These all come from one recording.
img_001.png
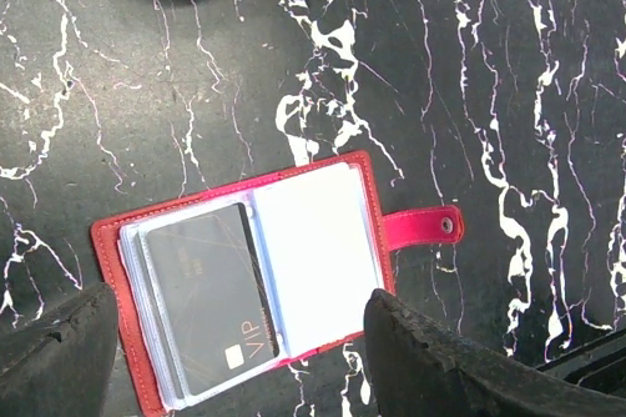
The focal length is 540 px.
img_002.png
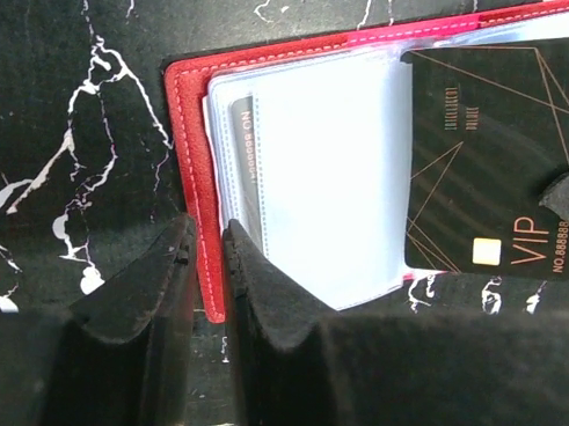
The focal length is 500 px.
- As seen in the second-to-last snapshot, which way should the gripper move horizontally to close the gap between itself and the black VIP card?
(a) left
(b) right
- (a)
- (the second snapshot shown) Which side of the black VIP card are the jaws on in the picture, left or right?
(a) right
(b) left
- (b)
